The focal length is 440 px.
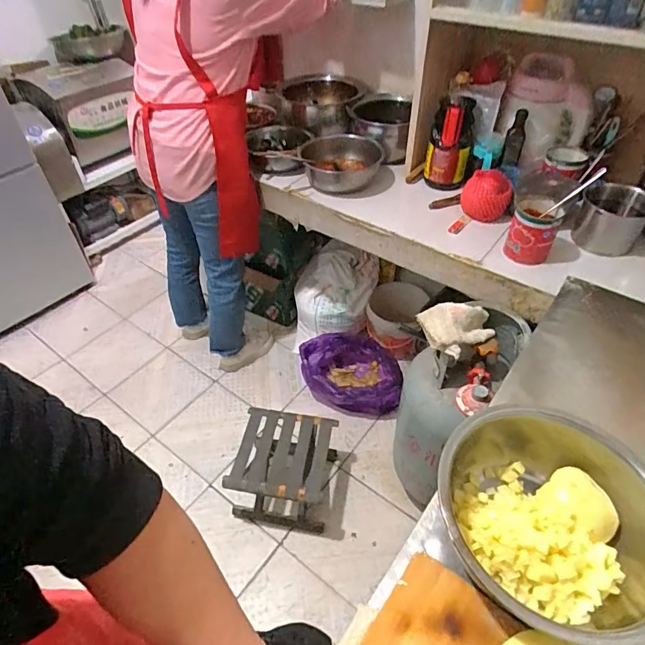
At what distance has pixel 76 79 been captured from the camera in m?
1.896

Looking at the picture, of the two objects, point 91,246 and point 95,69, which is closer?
point 95,69

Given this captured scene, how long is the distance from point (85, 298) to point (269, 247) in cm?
107.6

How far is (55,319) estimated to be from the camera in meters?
2.102

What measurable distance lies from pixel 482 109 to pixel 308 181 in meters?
0.520

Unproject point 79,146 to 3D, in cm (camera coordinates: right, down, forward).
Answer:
(-112.4, -81.4, 204.7)

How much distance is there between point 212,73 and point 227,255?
555mm

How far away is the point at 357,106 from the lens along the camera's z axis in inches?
56.18

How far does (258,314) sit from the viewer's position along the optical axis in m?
1.999

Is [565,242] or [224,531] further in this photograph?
[224,531]

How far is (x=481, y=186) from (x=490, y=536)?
89.4cm

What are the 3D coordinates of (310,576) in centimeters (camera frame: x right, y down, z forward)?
(-3.3, 71.4, 124.2)

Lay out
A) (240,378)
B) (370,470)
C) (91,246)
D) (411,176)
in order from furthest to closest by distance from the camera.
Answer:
(91,246), (240,378), (370,470), (411,176)

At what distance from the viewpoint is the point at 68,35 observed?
71.89 inches

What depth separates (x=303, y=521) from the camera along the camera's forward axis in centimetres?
136.9

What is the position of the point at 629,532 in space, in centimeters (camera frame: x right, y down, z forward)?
(38.3, 26.2, 55.2)

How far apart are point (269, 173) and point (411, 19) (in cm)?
65.7

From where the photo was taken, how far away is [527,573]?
512 mm

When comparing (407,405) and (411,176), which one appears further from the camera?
(411,176)

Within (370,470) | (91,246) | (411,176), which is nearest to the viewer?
(411,176)

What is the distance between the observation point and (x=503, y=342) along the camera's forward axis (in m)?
1.062

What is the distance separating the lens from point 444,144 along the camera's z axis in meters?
1.237

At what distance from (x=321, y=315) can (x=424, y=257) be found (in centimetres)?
67.7
